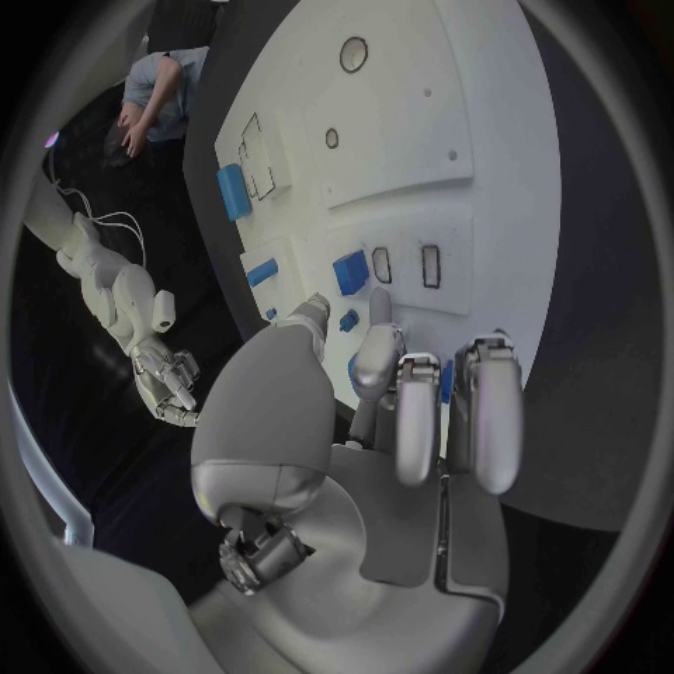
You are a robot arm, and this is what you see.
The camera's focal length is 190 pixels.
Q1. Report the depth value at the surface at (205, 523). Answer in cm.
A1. 46.7 centimeters

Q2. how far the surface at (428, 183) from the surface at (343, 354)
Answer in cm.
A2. 18.2 centimeters

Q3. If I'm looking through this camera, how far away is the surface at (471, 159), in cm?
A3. 7.0 centimeters

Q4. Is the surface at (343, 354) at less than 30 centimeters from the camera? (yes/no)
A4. yes

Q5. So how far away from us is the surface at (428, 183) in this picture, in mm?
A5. 91 millimeters

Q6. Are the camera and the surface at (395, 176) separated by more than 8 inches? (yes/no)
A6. no

